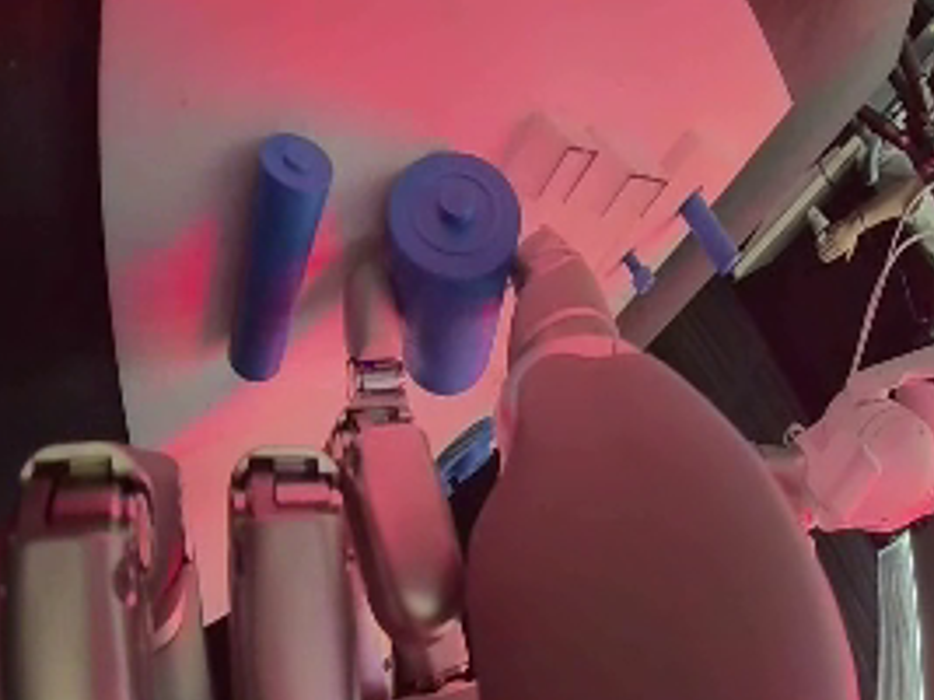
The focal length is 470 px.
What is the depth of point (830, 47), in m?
0.244
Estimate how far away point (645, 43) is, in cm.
13.0
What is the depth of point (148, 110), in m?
0.061
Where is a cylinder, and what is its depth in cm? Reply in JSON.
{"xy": [292, 173], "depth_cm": 7.8}
